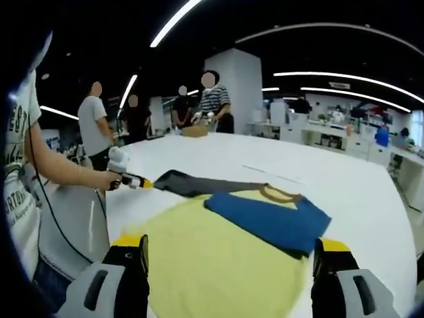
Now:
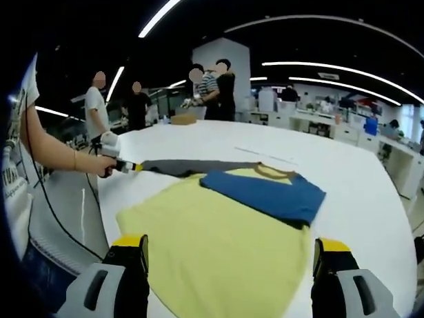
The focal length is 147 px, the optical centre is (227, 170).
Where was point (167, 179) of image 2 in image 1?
[173, 197]
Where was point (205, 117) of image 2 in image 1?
[217, 129]
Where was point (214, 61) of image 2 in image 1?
[226, 72]
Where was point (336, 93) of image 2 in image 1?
[348, 102]
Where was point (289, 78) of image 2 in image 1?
[300, 88]
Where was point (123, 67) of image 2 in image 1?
[136, 76]
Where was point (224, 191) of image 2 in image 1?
[227, 215]
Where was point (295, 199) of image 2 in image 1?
[298, 225]
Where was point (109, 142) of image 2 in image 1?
[115, 158]
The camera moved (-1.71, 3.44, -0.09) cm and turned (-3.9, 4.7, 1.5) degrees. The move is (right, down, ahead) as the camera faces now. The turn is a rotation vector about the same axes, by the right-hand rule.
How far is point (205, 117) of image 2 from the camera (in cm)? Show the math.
Same point in image 1: (217, 129)
Lens distortion: small
Corrected for the turn = (217, 129) rotated by (3.9, -4.7, -1.5) degrees = (203, 118)
Shift in x = 203 - 205 = -2 px, too small to triangulate
Estimated depth ≈ 167.9 cm
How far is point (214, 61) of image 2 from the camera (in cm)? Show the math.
Same point in image 1: (226, 72)
Lens distortion: too large to triangulate
Estimated depth ≈ 242.2 cm
